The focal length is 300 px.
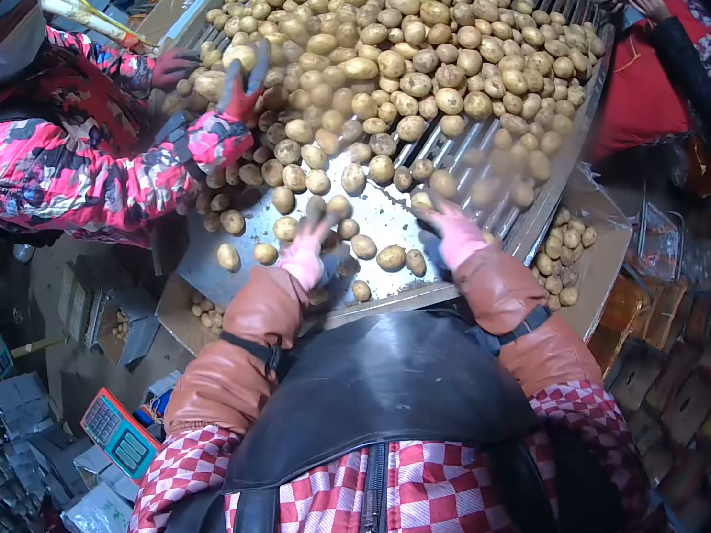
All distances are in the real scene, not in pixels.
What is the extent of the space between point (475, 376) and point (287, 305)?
0.862ft

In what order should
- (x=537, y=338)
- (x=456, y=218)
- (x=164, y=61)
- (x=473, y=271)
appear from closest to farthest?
(x=537, y=338)
(x=473, y=271)
(x=456, y=218)
(x=164, y=61)

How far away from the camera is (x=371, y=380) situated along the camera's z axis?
22.8cm

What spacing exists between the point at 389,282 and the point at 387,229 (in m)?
0.10

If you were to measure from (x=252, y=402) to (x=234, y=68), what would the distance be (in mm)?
465

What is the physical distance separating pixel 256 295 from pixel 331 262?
0.13 m

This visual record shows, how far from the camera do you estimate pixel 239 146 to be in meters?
0.41

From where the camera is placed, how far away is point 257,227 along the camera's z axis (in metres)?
0.60

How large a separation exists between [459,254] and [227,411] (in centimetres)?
36.9

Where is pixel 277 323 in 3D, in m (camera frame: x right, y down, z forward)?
(-0.106, 0.079, 0.389)

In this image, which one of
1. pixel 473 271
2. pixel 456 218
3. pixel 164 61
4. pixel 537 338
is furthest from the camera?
pixel 164 61

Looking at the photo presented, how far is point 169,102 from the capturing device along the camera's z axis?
1.773 ft

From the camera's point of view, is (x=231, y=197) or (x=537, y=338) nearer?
(x=537, y=338)

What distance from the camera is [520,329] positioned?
344 mm

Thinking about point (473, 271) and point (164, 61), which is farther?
point (164, 61)

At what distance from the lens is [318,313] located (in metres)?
0.60

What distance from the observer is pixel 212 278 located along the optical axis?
0.63m

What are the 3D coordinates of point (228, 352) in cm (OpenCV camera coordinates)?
(-16.1, 11.0, 34.0)

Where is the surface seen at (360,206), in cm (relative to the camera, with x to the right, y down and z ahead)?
(1.0, -11.7, 57.4)

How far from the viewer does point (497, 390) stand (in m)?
0.21

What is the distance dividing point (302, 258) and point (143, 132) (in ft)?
1.66

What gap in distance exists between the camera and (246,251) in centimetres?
61.4
